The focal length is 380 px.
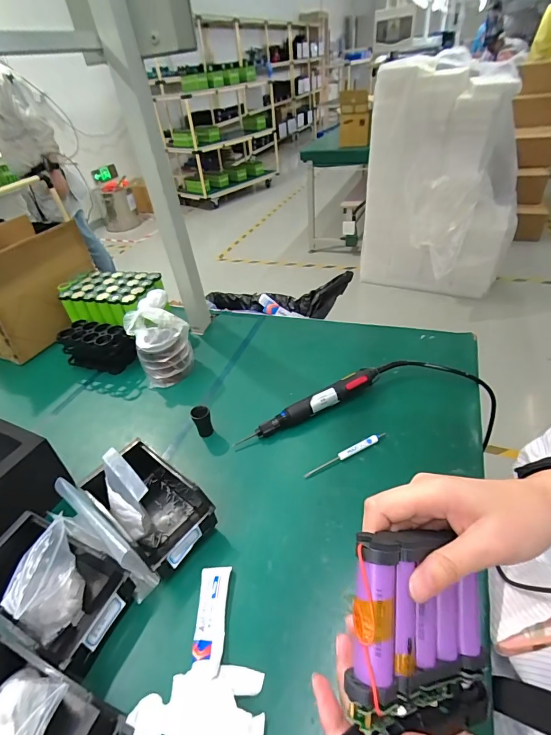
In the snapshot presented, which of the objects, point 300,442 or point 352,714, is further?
point 300,442

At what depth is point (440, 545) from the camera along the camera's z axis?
24.7 cm

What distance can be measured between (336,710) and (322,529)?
0.289 metres

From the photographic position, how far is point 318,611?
1.439ft

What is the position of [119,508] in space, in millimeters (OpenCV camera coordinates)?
(-212, 192, 508)

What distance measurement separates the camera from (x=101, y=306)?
85.2cm

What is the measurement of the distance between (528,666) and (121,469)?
49.0 centimetres

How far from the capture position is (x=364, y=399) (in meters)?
0.715

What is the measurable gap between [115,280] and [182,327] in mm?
280

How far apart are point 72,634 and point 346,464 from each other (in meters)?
0.416

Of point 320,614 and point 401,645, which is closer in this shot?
point 401,645

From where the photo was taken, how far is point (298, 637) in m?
0.420

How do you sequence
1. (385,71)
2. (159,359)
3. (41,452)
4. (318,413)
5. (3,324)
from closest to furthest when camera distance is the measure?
(41,452), (318,413), (159,359), (3,324), (385,71)

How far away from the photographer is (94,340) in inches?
31.29

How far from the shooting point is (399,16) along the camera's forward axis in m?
2.126

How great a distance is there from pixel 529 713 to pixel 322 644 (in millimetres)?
186

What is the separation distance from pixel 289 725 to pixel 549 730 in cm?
22.4

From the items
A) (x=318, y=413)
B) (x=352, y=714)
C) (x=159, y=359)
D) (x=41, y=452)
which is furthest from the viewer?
(x=159, y=359)

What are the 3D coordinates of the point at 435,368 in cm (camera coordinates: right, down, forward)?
(30.0, 0.1, 72.2)

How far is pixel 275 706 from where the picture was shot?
377mm

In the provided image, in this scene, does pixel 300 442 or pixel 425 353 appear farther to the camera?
pixel 425 353

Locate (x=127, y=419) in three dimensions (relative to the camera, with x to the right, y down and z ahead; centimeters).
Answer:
(-29.4, 10.4, 73.9)

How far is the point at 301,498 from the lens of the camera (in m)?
0.559
